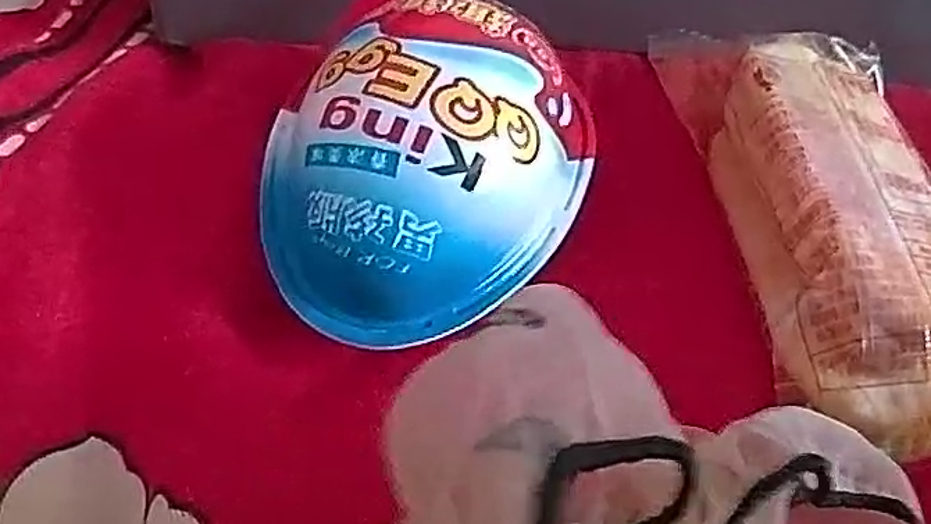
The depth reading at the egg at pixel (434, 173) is 0.120 m.
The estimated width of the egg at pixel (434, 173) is 0.047 m.
